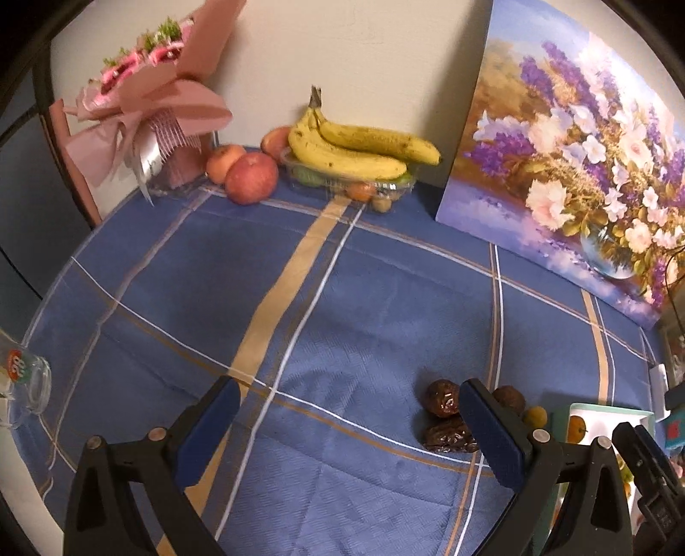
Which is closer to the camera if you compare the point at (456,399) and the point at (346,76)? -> The point at (456,399).
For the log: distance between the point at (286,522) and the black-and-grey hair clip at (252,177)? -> No black-and-grey hair clip visible.
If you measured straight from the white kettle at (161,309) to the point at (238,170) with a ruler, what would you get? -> No white kettle in this image.
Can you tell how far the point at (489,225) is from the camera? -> About 0.319 metres.
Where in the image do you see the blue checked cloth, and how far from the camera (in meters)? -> (342,299), 0.259 metres
